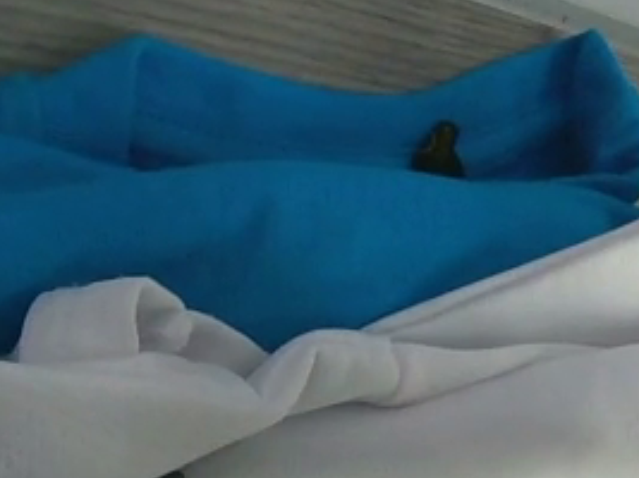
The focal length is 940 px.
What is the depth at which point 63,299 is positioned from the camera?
136 millimetres

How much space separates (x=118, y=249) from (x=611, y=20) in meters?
0.197

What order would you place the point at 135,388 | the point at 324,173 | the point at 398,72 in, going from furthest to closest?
the point at 398,72
the point at 324,173
the point at 135,388

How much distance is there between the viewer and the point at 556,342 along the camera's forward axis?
6.91 inches

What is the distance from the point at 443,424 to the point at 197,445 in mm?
44

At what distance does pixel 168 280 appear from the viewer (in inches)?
6.02

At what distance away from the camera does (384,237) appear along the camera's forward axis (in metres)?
0.172

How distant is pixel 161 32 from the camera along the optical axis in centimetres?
18.0

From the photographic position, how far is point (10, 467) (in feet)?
0.391

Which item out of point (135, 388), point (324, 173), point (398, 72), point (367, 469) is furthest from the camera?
point (398, 72)

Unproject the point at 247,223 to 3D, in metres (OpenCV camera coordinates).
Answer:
(-0.011, -0.002, 0.160)

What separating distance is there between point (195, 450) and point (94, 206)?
0.135ft

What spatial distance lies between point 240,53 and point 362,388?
7.4cm

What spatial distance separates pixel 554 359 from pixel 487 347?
1.3cm

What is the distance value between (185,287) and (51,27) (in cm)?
4.9

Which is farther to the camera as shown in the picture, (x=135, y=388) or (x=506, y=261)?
(x=506, y=261)

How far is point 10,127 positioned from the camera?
15.5cm

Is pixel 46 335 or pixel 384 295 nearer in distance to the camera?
pixel 46 335

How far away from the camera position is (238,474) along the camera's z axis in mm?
142

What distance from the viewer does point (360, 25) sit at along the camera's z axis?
21.0 centimetres

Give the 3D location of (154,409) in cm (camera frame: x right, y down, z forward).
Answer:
(-2.1, 2.3, 12.7)

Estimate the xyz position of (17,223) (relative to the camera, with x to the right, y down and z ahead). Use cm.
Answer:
(-4.2, -0.2, 14.2)

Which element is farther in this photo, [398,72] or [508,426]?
[398,72]
